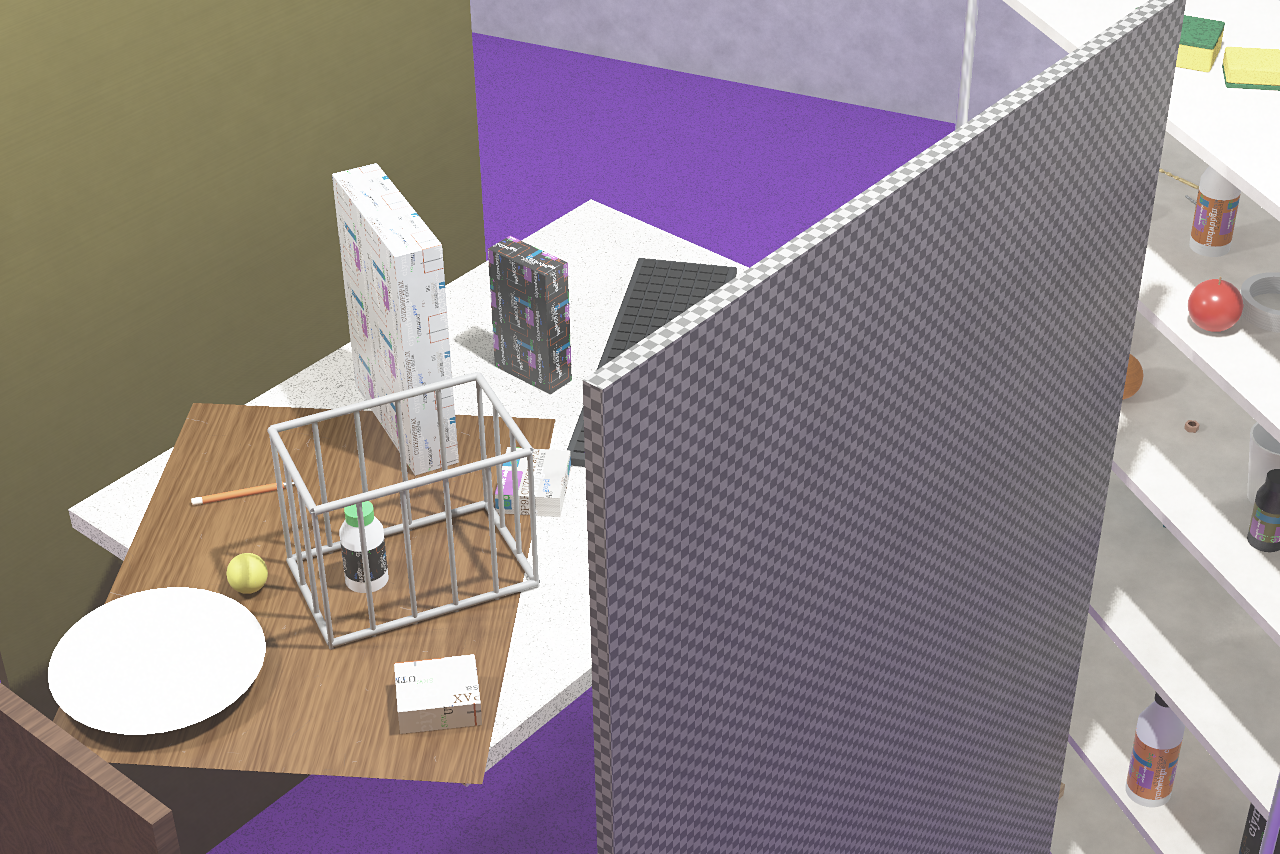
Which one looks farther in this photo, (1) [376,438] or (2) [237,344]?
(2) [237,344]

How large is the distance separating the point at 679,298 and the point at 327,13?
0.578m

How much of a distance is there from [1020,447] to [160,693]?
0.934 meters

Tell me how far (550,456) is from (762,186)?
2.464 meters

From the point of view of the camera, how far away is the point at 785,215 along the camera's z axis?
459.9 cm

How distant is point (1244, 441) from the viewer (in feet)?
8.795

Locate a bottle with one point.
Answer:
[355,552]

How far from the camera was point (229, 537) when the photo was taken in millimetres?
2272

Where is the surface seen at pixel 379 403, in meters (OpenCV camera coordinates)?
(-0.272, -0.024, 2.162)

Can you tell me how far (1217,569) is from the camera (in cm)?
247.9

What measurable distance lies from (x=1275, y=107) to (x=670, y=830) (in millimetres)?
1113

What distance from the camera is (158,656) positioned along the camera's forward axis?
6.936 ft

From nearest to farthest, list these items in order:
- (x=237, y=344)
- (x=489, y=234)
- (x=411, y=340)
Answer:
(x=411, y=340), (x=237, y=344), (x=489, y=234)

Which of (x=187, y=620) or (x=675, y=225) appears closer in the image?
(x=187, y=620)

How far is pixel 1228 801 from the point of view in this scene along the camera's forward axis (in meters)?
2.838

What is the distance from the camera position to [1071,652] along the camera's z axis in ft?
8.585

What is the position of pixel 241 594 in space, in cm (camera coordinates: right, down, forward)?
(-42.2, 17.7, 219.6)

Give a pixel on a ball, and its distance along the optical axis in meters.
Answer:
(247, 573), 2.169 meters

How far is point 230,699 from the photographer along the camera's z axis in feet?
6.688
